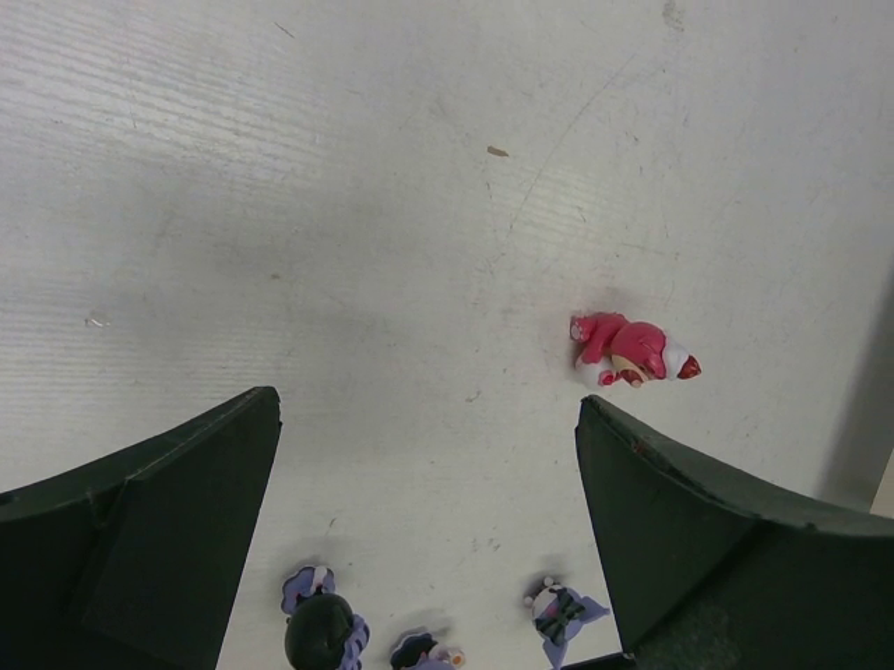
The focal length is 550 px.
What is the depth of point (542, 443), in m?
0.340
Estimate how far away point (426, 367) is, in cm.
29.0
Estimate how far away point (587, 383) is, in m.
0.334
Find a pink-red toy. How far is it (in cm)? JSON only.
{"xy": [634, 352], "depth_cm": 29.0}
